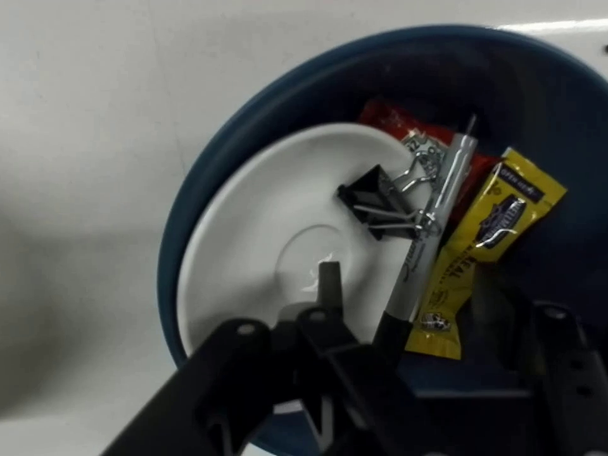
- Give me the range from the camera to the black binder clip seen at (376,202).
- ~18.7 cm
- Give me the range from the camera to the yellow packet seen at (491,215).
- ~19.5 cm
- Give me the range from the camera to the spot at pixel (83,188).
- ~20.6 cm
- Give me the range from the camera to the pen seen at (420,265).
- ~19.8 cm
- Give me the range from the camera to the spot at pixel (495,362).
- ~21.8 cm
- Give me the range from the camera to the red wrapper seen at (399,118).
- ~18.1 cm
